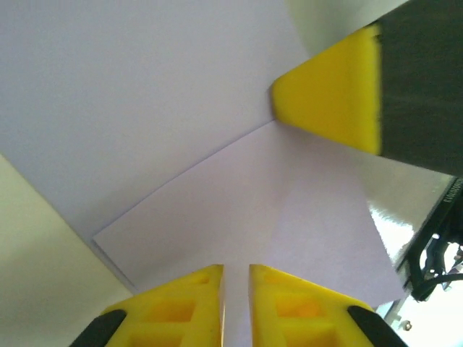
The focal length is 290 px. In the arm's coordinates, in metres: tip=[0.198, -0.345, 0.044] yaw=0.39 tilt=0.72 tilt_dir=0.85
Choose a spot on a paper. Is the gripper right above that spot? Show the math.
Paper: pixel (234, 211)
Spot straight below the gripper: (192, 250)
Error right in the picture ≈ 0.021 m
Error up in the picture ≈ 0.013 m
Picture right, in the arm's axes = (cos(yaw), sin(yaw)) = (cos(0.39), sin(0.39)) = (0.925, 0.380)
Picture up, in the arm's axes = (-sin(yaw), cos(yaw)) = (-0.380, 0.925)
Move = error right × picture right + error up × picture up = 0.021 × (0.925, 0.380) + 0.013 × (-0.380, 0.925) = (0.014, 0.020) m
New position = tip + move = (0.198, -0.345) + (0.014, 0.020) = (0.212, -0.325) m
Distance to move = √(0.014² + 0.020²) = 0.024 m
Lined up (within 0.02 m)? 0.024 ≥ 0.02, so no
